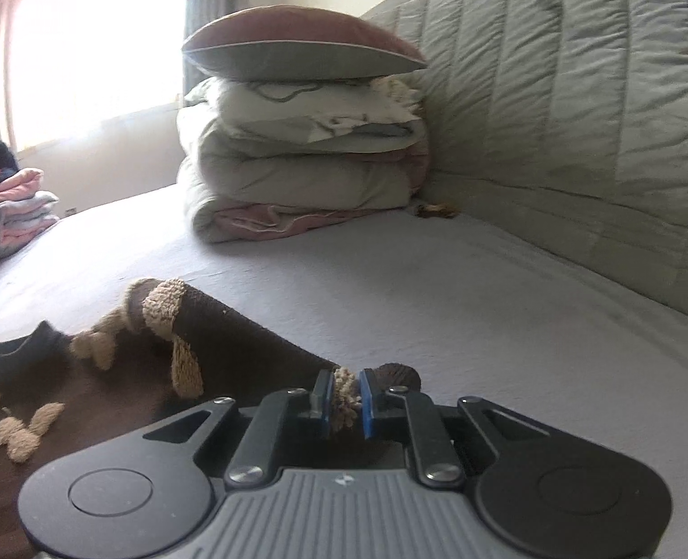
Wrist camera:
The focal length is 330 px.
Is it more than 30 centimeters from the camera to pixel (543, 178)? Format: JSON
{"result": true}
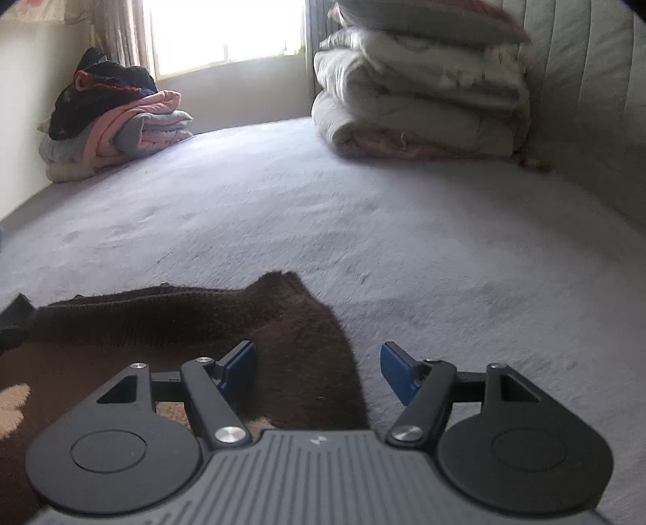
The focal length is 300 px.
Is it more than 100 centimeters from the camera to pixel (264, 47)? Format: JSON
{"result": true}
